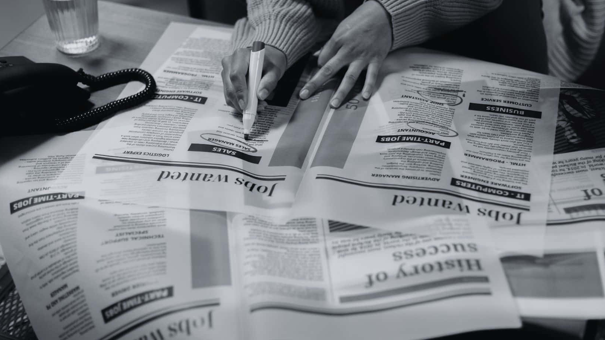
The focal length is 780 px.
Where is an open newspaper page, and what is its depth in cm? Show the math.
Position in the image: (370, 278)
Edge pixels: (238, 274), (507, 285)
Size in the image = √((507 - 238)² + (285 - 274)²) = 269 px
Physical size ≈ 25.9 cm
Distance = focal length × physical size / size in the image = 780 × 25.9 / 269 = 75.1 cm
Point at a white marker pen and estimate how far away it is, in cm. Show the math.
Position in the image: (253, 85)
Edge pixels: (246, 139), (259, 41)
Size in the image = √((259 - 246)² + (139 - 41)²) = 99 px
Physical size ≈ 12.1 cm
Distance = focal length × physical size / size in the image = 780 × 12.1 / 99 = 95.3 cm
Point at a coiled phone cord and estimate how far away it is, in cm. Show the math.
Position in the image: (113, 104)
Edge pixels: (54, 128), (150, 74)
Size in the image = √((150 - 54)² + (128 - 74)²) = 110 px
Physical size ≈ 13.3 cm
Distance = focal length × physical size / size in the image = 780 × 13.3 / 110 = 94.3 cm
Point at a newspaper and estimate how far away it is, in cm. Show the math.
Position in the image: (234, 267)
Edge pixels: (2, 242), (512, 299)
Size in the image = √((512 - 2)² + (299 - 242)²) = 513 px
Physical size ≈ 49.9 cm
Distance = focal length × physical size / size in the image = 780 × 49.9 / 513 = 75.9 cm
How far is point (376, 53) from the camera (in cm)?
101.2
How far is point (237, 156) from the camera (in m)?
0.878
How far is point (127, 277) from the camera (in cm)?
75.2
